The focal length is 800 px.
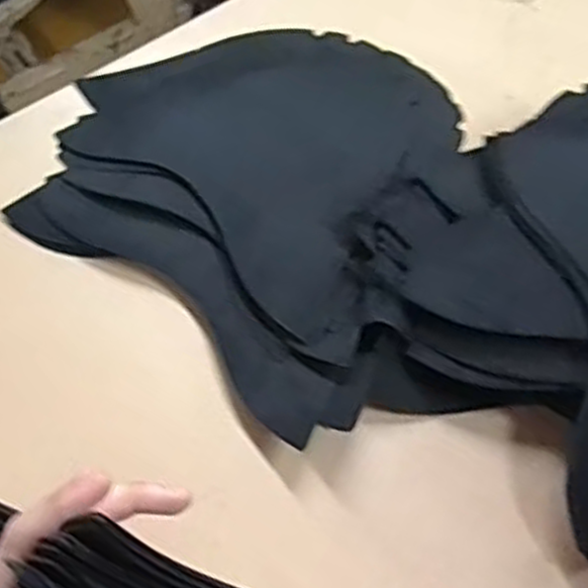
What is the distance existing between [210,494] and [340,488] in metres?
0.080

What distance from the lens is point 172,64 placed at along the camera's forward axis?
2.131 ft

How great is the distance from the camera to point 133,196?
1.863 feet

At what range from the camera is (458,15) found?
27.65 inches

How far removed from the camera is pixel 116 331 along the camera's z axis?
0.528 metres

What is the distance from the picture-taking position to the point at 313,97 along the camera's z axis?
62.1 cm

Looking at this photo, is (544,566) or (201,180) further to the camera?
(201,180)

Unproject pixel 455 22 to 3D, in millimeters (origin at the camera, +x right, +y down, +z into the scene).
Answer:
(128, -225, 698)

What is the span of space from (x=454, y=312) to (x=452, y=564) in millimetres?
145

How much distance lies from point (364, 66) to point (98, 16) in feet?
3.675

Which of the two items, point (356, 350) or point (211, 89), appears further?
point (211, 89)

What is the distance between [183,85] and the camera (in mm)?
630

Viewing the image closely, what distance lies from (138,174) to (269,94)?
12.4 cm

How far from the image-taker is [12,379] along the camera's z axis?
1.652ft

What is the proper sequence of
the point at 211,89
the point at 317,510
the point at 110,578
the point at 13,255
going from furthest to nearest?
the point at 211,89 → the point at 13,255 → the point at 317,510 → the point at 110,578

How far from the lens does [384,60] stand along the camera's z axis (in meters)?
0.654

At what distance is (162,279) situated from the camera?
0.558 m

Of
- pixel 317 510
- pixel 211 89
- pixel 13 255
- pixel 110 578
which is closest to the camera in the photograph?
pixel 110 578

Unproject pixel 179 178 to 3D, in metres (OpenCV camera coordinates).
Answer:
(-0.084, -0.084, 0.573)

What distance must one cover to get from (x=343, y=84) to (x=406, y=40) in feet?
0.269

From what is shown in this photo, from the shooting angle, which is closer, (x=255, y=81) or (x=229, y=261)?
(x=229, y=261)

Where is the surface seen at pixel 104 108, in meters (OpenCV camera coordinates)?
(-0.151, -0.148, 0.618)

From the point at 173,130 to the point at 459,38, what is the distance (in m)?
0.256
